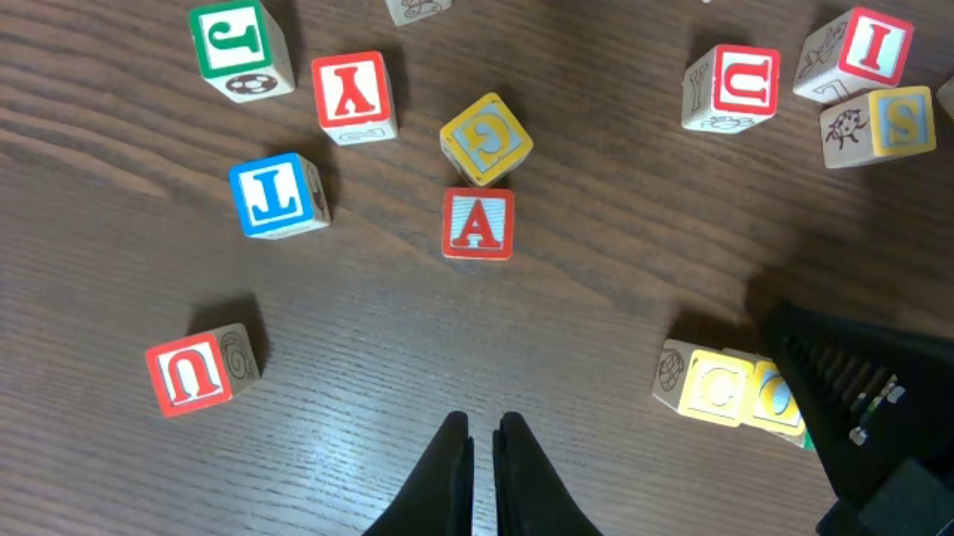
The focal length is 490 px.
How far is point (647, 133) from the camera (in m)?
0.242
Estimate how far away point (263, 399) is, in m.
0.233
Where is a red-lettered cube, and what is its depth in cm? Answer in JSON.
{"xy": [352, 82], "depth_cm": 20.3}
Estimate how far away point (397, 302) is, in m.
0.236
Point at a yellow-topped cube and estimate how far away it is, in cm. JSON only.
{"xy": [485, 139], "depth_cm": 20.7}
